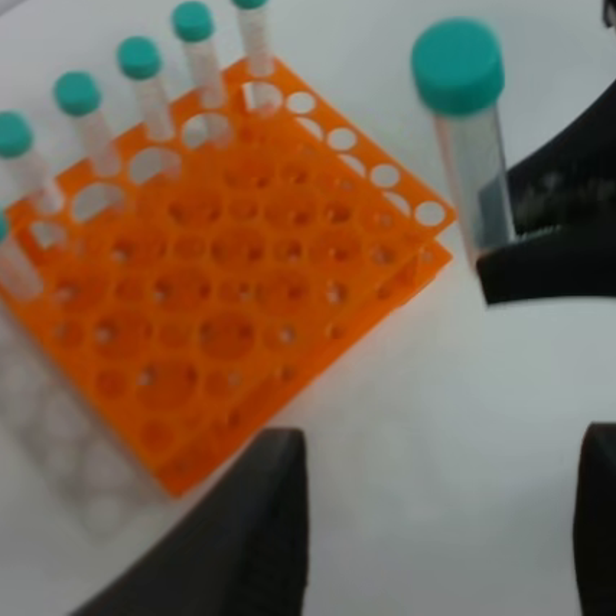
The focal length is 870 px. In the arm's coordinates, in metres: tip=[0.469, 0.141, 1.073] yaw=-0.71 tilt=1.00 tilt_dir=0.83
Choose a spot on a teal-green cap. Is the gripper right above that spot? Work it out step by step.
Teal-green cap: pixel (459, 74)
Going straight down, the gripper lands: below the picture
Error right in the picture ≈ 0.008 m
Error up in the picture ≈ 0.110 m
Picture right, in the arm's axes = (cos(yaw), sin(yaw)) = (cos(-0.71), sin(-0.71)) = (0.758, -0.652)
Picture up, in the arm's axes = (-sin(yaw), cos(yaw)) = (0.652, 0.758)
Move = error right * picture right + error up * picture up = 0.008 * (0.758, -0.652) + 0.110 * (0.652, 0.758) = (0.078, 0.078) m
Target = tip + move = (0.469, 0.141) + (0.078, 0.078) = (0.547, 0.219) m
Distance to move = sqrt(0.078^2 + 0.078^2) = 0.110 m
Lined up (within 0.02 m)? 0.110 >= 0.02, so no
